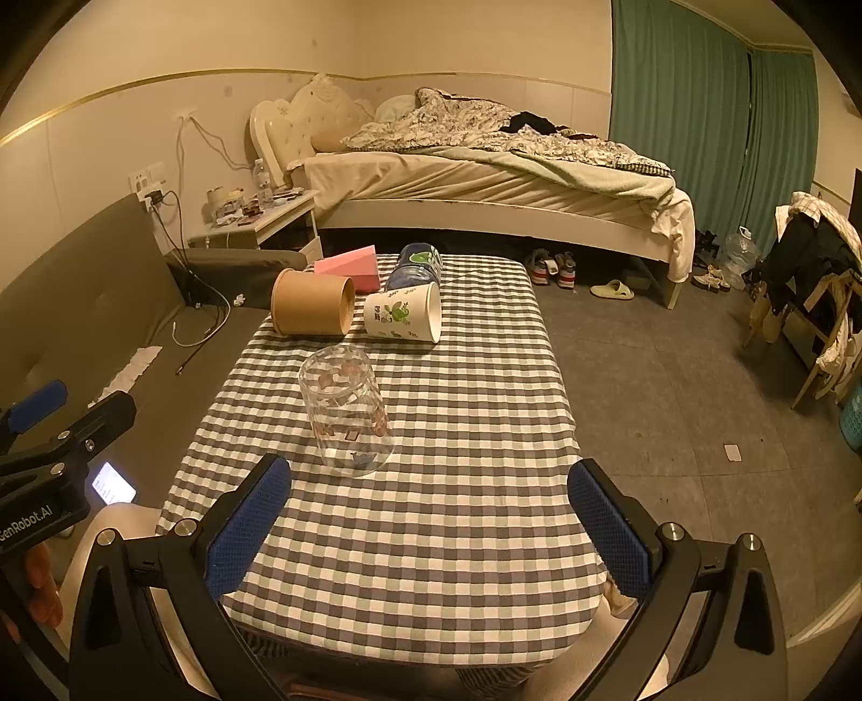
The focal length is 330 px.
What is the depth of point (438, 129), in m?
1.391
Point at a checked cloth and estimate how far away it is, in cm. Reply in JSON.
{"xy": [459, 553], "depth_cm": 22.0}
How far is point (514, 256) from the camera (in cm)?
162.3
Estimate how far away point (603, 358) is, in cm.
114.2
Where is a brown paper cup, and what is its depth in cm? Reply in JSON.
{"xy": [310, 305], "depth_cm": 36.7}
